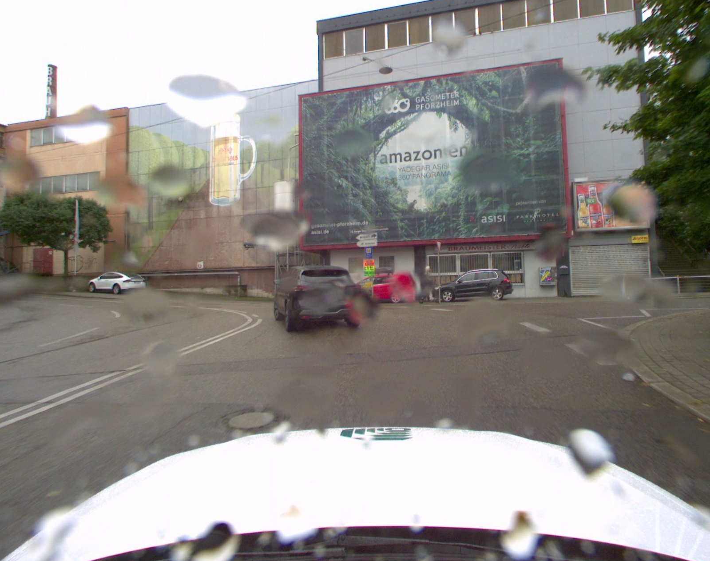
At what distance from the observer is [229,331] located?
11112 millimetres

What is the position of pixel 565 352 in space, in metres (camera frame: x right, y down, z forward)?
(3.48, 1.16, 6.99)

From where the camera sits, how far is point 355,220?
2641 centimetres

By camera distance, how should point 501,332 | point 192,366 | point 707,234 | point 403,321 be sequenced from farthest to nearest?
point 707,234 → point 403,321 → point 501,332 → point 192,366

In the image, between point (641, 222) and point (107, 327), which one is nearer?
point (107, 327)

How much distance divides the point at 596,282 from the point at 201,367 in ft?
75.7

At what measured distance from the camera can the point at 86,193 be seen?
42.9 meters

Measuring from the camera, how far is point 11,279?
1523 inches

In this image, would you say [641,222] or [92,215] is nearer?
[641,222]

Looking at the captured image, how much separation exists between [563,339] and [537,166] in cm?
1821

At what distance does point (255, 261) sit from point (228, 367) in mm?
31958

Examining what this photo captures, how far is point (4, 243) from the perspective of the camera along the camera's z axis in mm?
45659

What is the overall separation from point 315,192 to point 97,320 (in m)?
15.6

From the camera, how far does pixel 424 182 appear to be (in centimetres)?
2522

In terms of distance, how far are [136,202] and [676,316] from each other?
4322cm

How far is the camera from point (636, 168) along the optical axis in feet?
30.9

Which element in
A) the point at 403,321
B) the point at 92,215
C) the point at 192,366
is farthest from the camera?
the point at 92,215

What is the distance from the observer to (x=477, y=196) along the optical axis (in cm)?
2432

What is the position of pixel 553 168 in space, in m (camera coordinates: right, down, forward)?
(11.04, -6.14, 23.15)

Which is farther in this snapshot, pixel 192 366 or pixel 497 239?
pixel 497 239

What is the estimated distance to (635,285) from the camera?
2302cm

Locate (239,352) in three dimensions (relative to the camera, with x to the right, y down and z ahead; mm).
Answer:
(-2086, 1276, 7987)

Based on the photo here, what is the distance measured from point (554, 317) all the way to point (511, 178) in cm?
1481
